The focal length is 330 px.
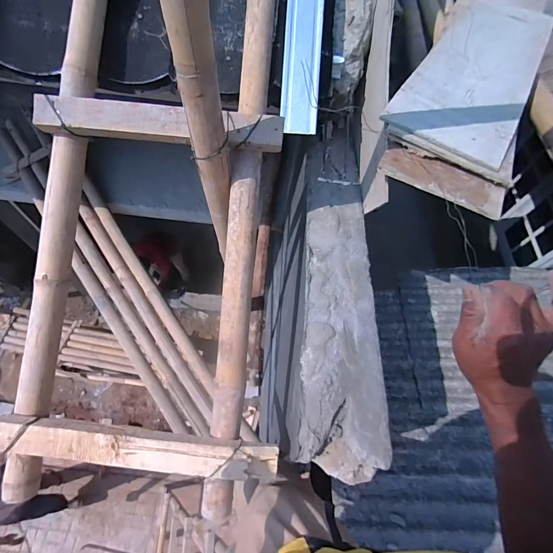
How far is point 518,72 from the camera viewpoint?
2.497 feet

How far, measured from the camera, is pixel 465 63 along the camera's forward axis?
76.4 centimetres

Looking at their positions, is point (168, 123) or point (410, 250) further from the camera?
point (410, 250)

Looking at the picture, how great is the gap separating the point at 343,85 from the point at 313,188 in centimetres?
23.3

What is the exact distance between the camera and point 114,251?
1422 mm

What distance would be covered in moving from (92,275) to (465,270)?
1.549 m

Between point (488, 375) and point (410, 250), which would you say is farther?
point (410, 250)

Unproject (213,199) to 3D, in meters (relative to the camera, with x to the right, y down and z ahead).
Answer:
(-0.127, -0.155, 0.654)

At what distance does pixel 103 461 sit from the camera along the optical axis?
22.43 inches

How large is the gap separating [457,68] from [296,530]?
988mm

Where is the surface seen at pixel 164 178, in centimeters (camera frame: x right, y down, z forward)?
(-51.5, -44.7, 148.4)

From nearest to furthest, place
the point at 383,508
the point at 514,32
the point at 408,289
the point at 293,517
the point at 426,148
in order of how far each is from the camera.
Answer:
the point at 293,517 < the point at 426,148 < the point at 514,32 < the point at 383,508 < the point at 408,289

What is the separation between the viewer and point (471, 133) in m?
0.652

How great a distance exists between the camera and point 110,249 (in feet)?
4.628

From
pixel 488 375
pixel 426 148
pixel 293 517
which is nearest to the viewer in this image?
pixel 488 375

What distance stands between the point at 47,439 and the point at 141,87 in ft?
2.316

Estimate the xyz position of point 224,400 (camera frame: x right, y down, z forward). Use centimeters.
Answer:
(-9.9, 23.0, 61.2)

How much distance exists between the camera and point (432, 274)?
1.385m

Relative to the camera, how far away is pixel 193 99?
0.465m

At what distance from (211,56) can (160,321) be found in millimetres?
1125

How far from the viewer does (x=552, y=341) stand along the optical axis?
33.0 centimetres

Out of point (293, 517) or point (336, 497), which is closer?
point (293, 517)

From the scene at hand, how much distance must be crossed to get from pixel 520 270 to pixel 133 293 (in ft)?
5.200
